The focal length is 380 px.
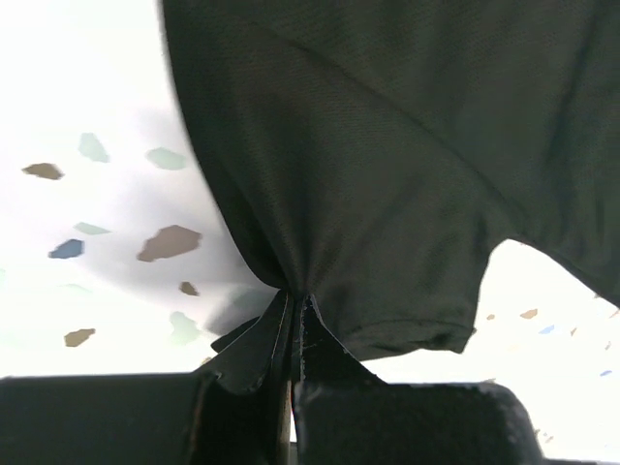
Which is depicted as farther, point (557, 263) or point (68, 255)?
point (557, 263)

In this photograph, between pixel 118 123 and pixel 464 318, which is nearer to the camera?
pixel 118 123

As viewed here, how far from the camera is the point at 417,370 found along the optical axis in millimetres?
230

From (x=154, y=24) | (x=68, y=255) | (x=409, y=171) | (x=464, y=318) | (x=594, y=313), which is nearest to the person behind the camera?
(x=154, y=24)

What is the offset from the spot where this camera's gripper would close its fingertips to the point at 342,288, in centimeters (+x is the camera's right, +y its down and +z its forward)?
(2.0, -0.1, 2.0)

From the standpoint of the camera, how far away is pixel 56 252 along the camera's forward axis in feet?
0.40

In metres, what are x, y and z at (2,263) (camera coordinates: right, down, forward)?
(-0.100, 0.009, 0.119)

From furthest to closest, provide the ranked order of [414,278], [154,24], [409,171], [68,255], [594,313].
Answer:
[594,313] > [414,278] > [409,171] > [68,255] > [154,24]

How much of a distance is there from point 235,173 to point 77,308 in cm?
7.8

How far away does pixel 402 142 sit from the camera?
13.9cm

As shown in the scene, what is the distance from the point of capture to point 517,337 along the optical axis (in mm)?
243

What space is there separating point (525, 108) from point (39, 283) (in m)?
0.19

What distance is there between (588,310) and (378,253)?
18.3cm

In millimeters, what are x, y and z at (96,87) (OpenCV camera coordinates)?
(-59, -40, 100)

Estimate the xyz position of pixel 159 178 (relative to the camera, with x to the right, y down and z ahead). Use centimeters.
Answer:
(-5.0, -1.8, 11.9)

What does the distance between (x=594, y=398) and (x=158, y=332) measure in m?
0.40

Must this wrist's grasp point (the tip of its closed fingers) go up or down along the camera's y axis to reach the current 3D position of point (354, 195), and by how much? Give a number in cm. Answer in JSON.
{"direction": "up", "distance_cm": 4.0}

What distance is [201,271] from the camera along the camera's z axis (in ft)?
0.47

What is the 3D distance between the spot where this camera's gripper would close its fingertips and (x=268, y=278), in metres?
0.01

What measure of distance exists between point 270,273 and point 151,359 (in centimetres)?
6.6

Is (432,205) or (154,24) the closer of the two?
(154,24)

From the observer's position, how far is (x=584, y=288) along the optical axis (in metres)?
0.23

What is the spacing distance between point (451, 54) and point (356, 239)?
75 millimetres

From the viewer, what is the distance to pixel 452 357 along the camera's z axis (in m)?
0.23

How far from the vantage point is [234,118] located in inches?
4.50

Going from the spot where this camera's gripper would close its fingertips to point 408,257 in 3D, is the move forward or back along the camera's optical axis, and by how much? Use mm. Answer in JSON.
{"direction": "forward", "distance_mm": 24}

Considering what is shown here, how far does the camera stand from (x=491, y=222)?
0.568 ft
